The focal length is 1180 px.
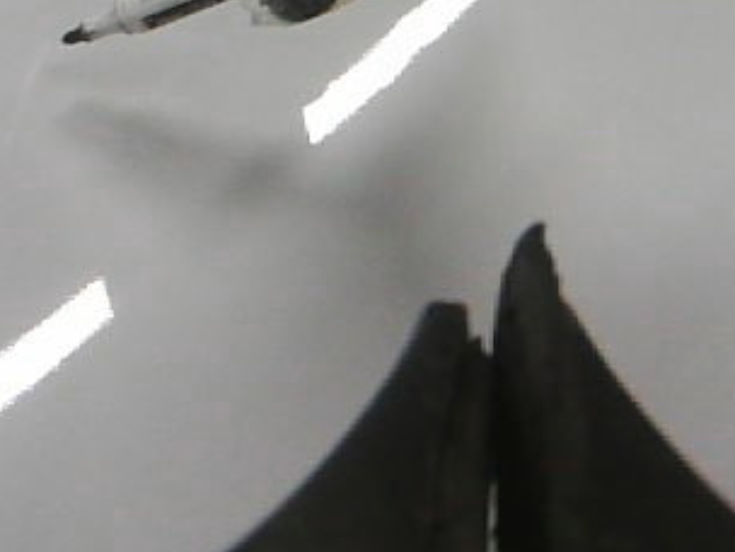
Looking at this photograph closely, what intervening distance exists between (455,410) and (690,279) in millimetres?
450

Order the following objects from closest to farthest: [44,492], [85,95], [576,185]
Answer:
[44,492] → [85,95] → [576,185]

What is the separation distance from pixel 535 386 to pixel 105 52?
0.374m

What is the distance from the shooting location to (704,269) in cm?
53.4

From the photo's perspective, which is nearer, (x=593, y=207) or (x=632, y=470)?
(x=632, y=470)

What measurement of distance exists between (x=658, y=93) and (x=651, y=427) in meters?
0.483

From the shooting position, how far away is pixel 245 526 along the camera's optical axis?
0.424 m

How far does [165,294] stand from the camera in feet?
1.420

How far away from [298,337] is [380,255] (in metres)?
0.048

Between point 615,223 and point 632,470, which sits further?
point 615,223

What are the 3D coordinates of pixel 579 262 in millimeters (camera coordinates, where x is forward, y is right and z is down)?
(507, 90, -5)

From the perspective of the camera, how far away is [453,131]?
1.632 ft

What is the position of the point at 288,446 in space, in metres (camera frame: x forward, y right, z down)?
(0.437, -0.027, 0.059)

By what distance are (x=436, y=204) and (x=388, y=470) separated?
400mm

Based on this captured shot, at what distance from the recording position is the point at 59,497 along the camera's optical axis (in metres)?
0.405

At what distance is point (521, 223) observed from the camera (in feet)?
1.638

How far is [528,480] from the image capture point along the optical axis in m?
0.097

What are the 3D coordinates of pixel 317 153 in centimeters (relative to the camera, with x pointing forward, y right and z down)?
(47.0, -2.0, -4.8)

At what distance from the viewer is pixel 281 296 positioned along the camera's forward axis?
449mm

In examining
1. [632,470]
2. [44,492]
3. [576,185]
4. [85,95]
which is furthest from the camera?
[576,185]

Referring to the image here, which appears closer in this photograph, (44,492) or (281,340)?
(44,492)

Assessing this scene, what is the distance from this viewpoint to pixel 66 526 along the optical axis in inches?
15.89

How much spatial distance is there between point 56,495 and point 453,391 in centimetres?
32.3
